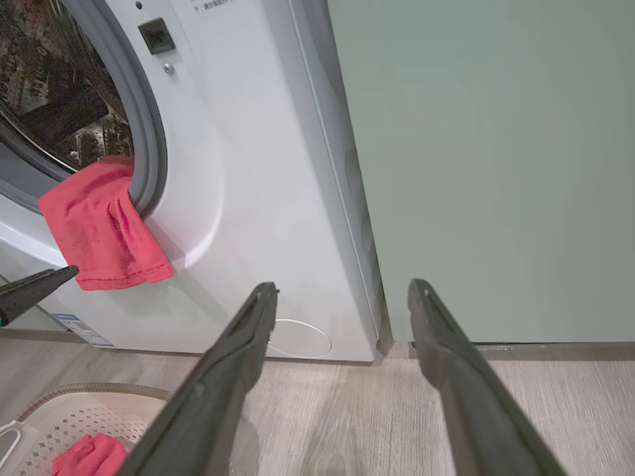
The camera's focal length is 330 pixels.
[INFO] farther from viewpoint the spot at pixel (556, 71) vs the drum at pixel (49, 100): The drum at pixel (49, 100)
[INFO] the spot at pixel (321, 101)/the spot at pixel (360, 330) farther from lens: The spot at pixel (360, 330)
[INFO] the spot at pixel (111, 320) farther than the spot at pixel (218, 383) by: 509 mm
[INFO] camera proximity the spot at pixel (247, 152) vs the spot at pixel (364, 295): The spot at pixel (247, 152)
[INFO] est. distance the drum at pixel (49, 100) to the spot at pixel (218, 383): 687 mm
